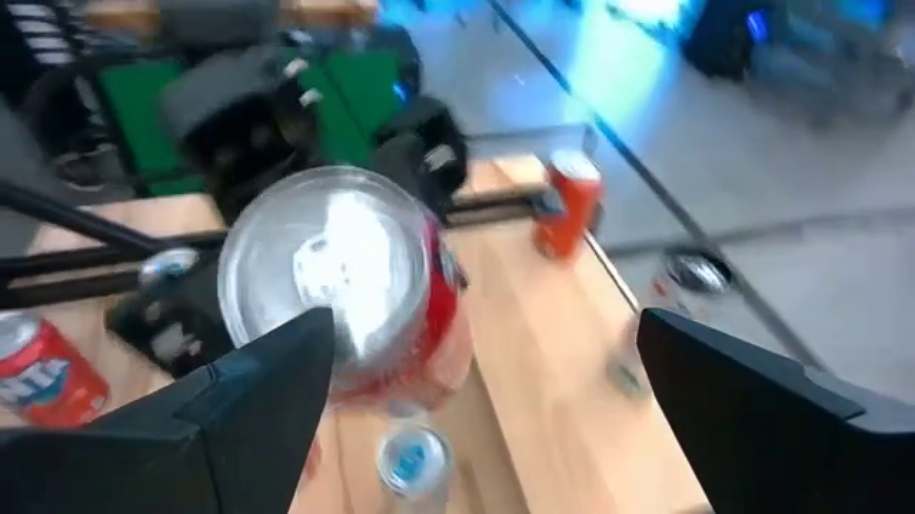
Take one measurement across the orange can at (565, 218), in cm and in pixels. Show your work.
Physical size: about 12.9 cm
Edges: (557, 257), (580, 153)
Size in pixels = sqrt((580 - 557)^2 + (257 - 153)^2) = 107 px
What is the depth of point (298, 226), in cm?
12.1
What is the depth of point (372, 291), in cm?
11.5
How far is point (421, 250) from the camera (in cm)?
12.0
